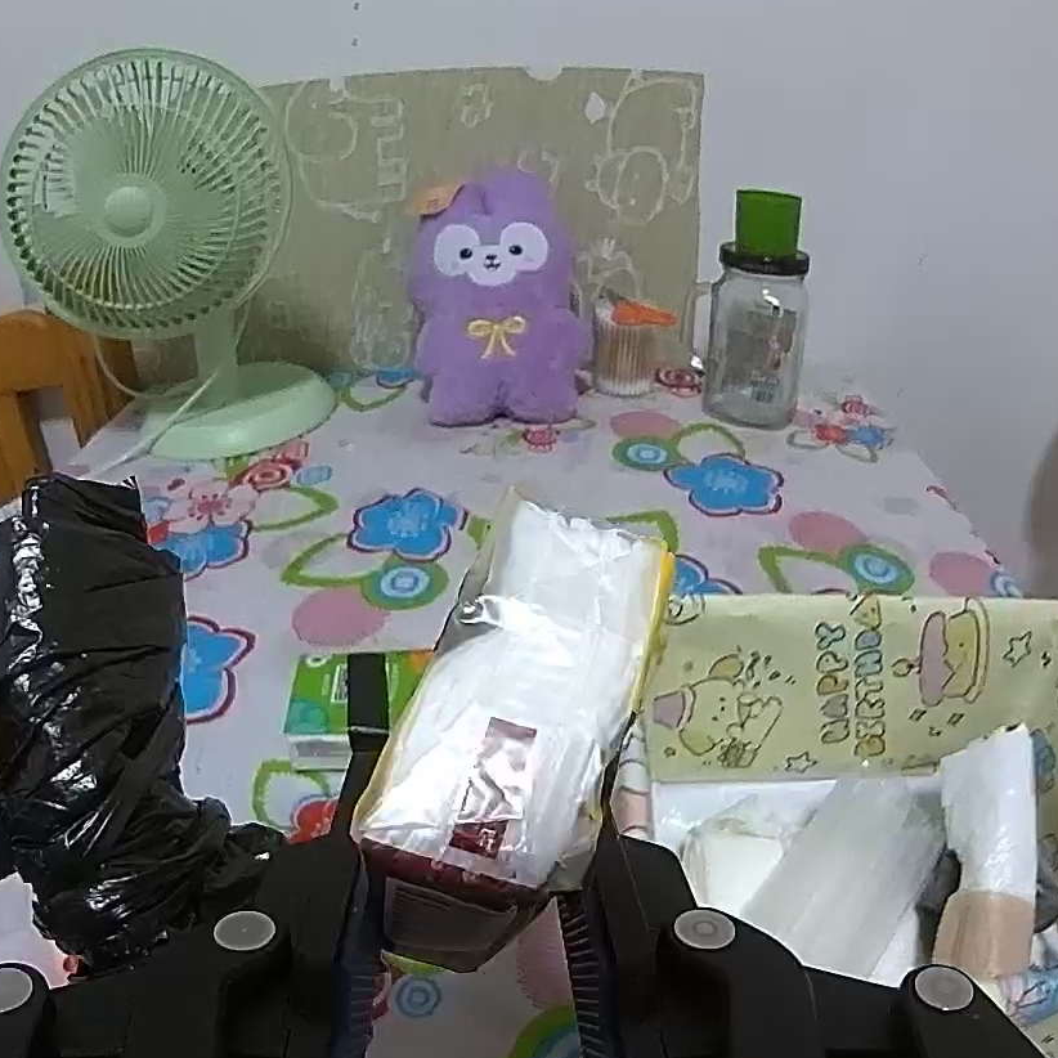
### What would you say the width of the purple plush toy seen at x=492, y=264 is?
Roughly 0.123 meters.

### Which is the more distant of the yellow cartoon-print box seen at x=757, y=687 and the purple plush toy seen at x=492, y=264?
The purple plush toy.

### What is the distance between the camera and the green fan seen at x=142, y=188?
Roughly 0.440 meters.

